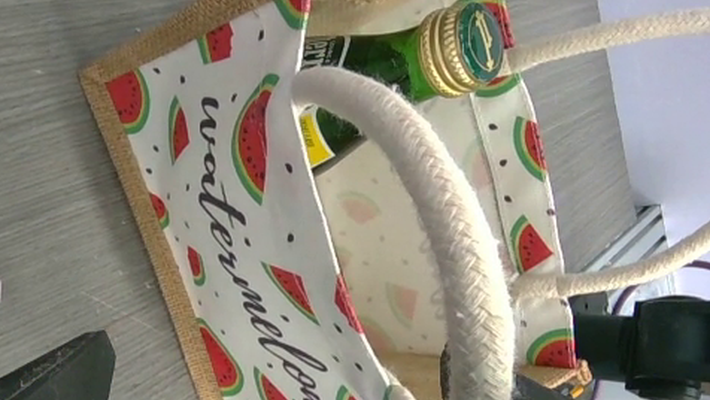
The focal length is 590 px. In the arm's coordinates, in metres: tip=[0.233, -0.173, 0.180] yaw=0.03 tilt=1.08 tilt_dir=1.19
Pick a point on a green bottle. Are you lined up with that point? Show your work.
Green bottle: at (451, 54)
Going straight down, the gripper lands at: (63, 329)
Gap right in the picture ≈ 0.060 m
Gap up in the picture ≈ 0.089 m
Picture right, in the arm's axes = (cos(yaw), sin(yaw)) = (cos(0.03), sin(0.03)) = (1.000, 0.030)
Picture up, in the arm's axes = (-sin(yaw), cos(yaw)) = (-0.030, 1.000)
Move = gap right × picture right + gap up × picture up = 0.060 × (1.000, 0.030) + 0.089 × (-0.030, 1.000) = (0.057, 0.091) m
Target = tip + move = (0.233, -0.173) + (0.057, 0.091) = (0.290, -0.082) m
Distance to move = √(0.057² + 0.091²) = 0.107 m
Lined up (within 0.02 m)? 0.107 ≥ 0.02, so no
